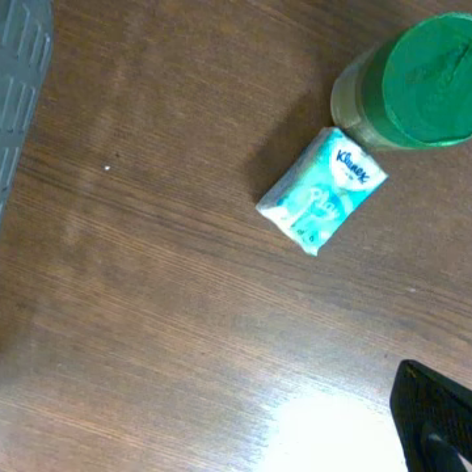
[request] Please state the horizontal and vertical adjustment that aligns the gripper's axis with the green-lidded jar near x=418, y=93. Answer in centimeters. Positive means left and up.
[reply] -12.0, 4.3
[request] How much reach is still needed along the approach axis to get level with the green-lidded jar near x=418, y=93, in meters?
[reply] 0.156
